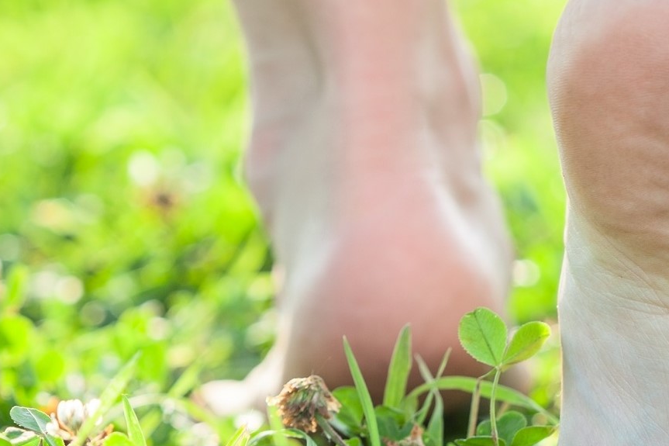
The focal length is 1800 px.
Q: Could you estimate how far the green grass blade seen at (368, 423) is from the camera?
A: 484mm
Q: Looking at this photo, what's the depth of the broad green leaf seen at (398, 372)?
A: 524mm
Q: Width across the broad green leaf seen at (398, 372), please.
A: 6mm
